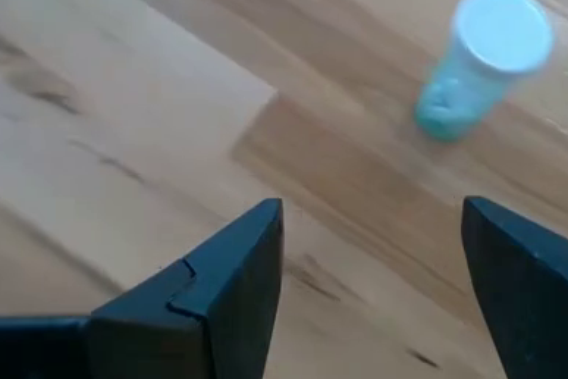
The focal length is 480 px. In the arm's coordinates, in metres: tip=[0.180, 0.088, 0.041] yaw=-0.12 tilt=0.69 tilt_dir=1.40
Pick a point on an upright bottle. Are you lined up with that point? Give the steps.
Upright bottle: pixel (480, 68)
Spot straight below the gripper: (359, 244)
Gap right in the picture ≈ 0.027 m
Gap up in the picture ≈ 0.040 m
Picture right, in the arm's axes = (cos(yaw), sin(yaw)) = (cos(-0.12), sin(-0.12)) = (0.993, -0.120)
Picture up, in the arm's axes = (-sin(yaw), cos(yaw)) = (0.120, 0.993)
Move = gap right × picture right + gap up × picture up = 0.027 × (0.993, -0.120) + 0.040 × (0.120, 0.993) = (0.032, 0.036) m
New position = tip + move = (0.180, 0.088) + (0.032, 0.036) = (0.212, 0.124) m
Distance to move = √(0.032² + 0.036²) = 0.048 m
Lined up (within 0.02 m)? 0.048 ≥ 0.02, so no
